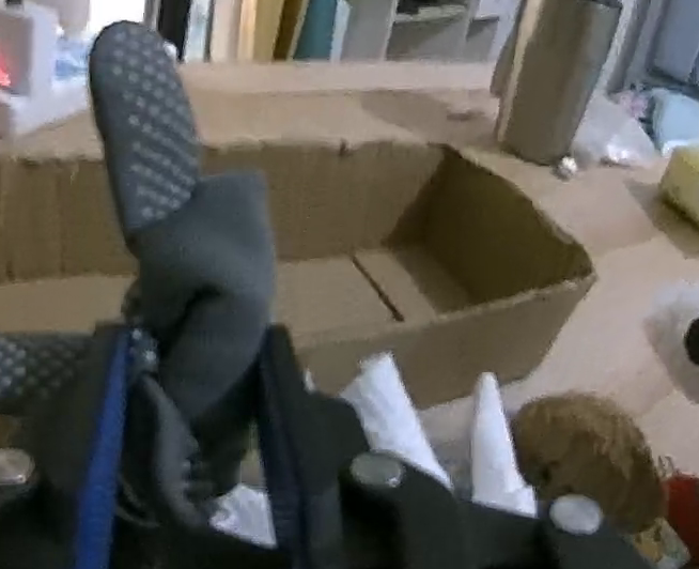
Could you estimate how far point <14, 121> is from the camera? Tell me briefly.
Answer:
I'd say 14.7 inches.
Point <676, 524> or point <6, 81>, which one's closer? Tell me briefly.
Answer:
That would be point <676, 524>.
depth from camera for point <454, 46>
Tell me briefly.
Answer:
That's 69.4 inches.
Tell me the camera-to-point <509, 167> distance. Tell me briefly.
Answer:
21.2 inches or so.
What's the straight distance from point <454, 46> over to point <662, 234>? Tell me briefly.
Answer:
roughly 55.2 inches
